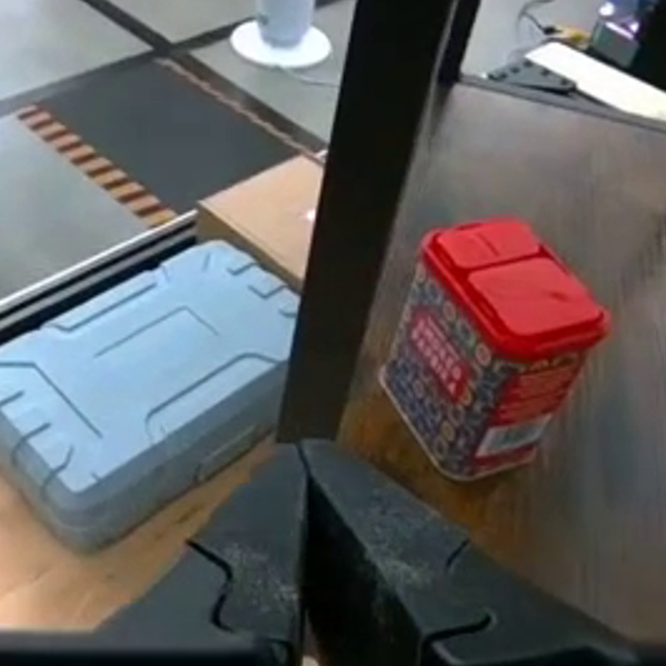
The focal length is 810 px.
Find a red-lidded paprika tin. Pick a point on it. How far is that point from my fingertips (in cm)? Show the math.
Where the fingertips would meet: pixel (290, 481), depth ≈ 11.0 cm
Red-lidded paprika tin: pixel (502, 319), depth ≈ 27.5 cm
Ahead = object depth − fingertip depth = 27.5 − 11.0 = 16.5 cm
Right of the fingertips ≈ 8.7 cm
Down from the fingertips ≈ -2.6 cm
Straight-line distance = √(ahead² + right² + down²) = √(16.5² + 8.7² + (-2.6)²) = 18.8 cm
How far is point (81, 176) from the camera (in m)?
1.967
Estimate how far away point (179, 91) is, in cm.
227.8
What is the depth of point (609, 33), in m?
2.241
